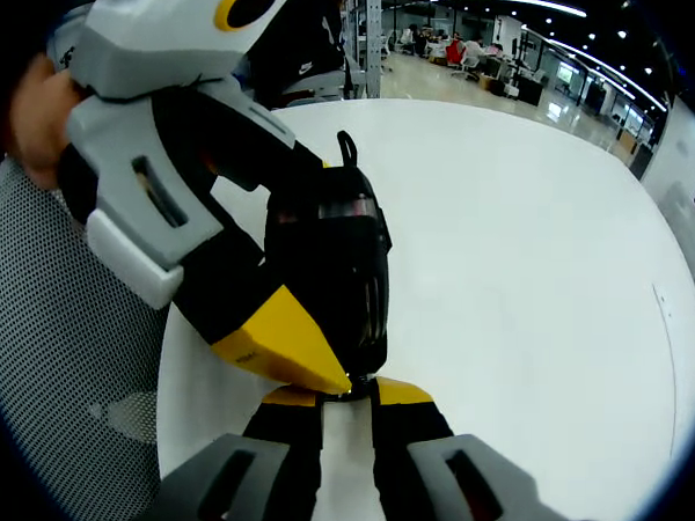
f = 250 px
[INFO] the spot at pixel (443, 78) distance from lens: 297 centimeters.
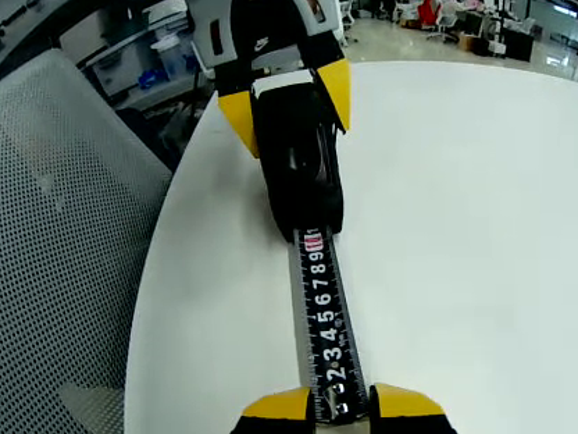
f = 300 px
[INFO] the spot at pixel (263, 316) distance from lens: 16 centimeters.
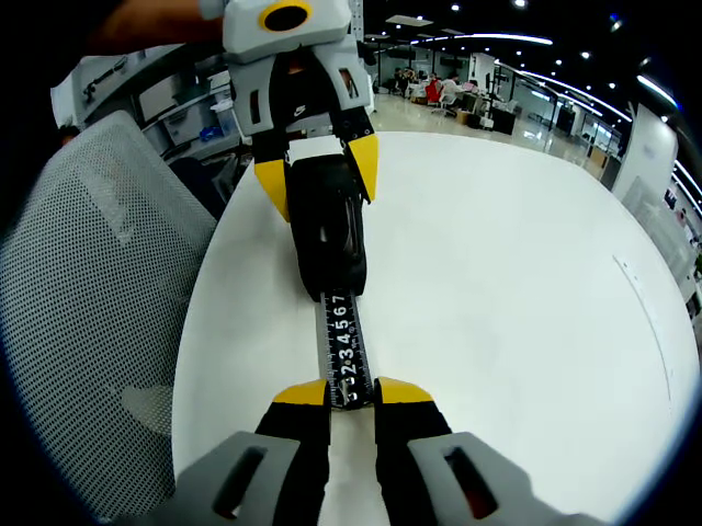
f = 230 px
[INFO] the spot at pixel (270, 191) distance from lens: 14 centimeters.
